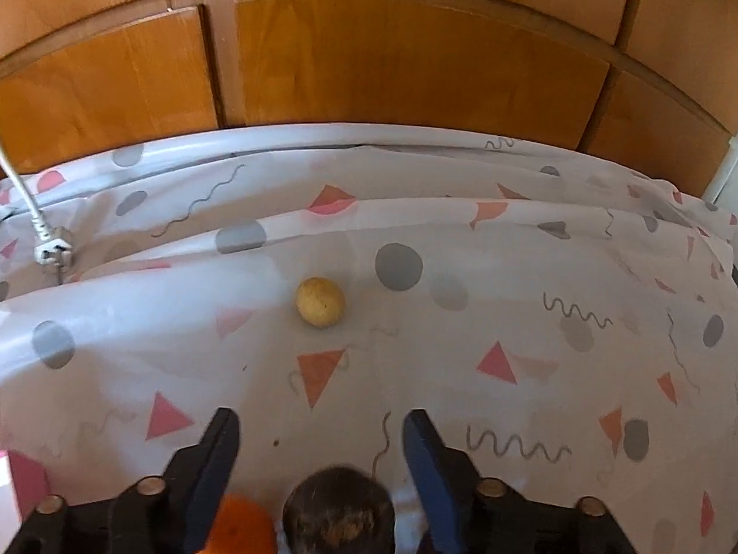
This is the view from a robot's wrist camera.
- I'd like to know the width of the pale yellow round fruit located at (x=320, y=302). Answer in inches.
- 1.1 inches
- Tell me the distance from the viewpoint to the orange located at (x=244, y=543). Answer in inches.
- 4.5 inches
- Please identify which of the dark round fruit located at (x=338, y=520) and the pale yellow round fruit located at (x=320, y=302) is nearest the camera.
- The dark round fruit
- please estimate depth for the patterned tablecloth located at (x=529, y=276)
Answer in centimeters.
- 22.4 centimeters
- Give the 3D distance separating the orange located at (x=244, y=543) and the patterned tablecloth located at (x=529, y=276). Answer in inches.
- 9.3 inches
